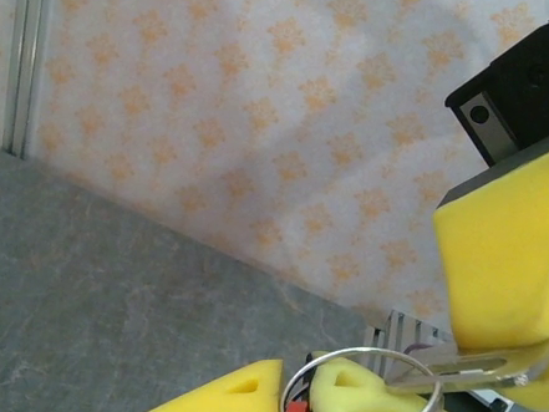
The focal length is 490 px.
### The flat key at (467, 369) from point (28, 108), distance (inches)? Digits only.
36.6

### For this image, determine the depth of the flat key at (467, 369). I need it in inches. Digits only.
3.0

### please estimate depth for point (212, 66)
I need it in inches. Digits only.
29.9

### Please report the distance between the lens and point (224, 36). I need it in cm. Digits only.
73.7

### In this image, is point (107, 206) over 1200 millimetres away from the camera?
No.

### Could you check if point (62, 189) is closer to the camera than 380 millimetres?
No.

